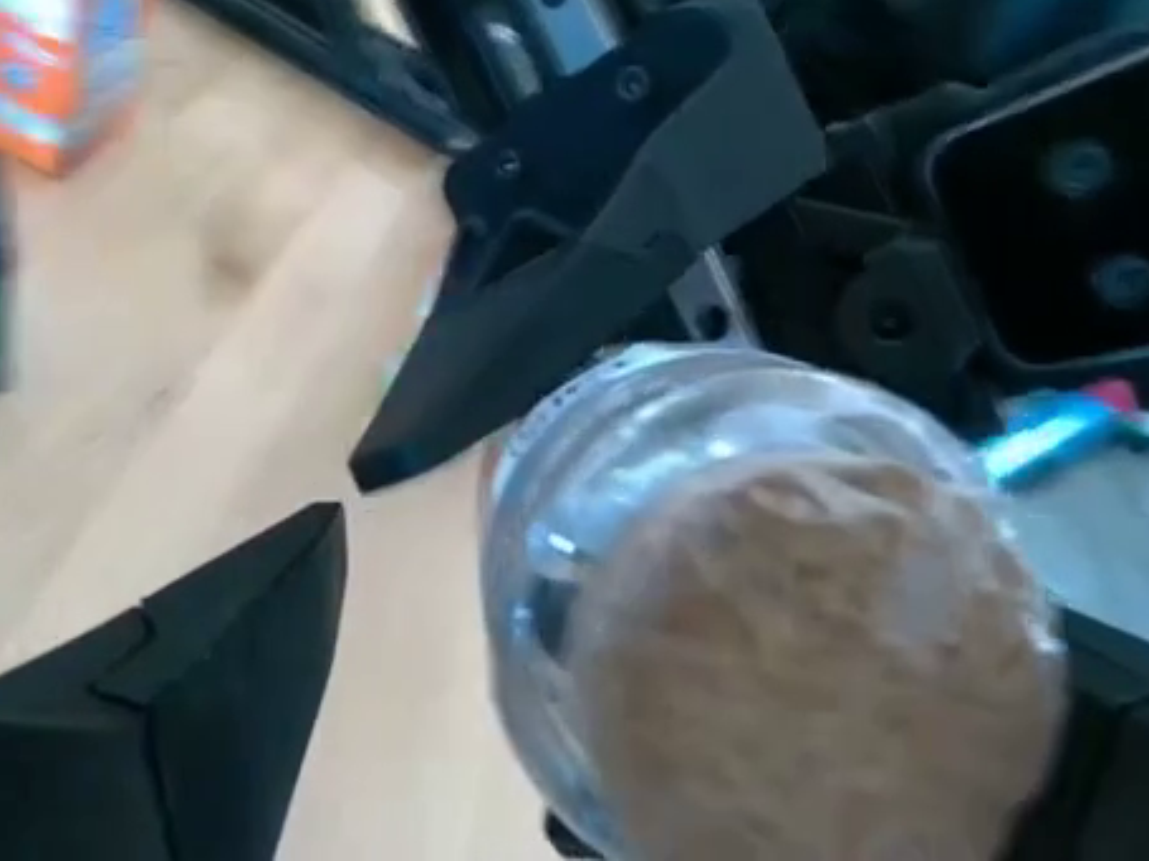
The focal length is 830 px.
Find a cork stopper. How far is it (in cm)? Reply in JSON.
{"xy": [819, 655], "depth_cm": 5.5}
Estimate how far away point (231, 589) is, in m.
0.08
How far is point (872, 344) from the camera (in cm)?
13.3
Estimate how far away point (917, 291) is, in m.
0.13
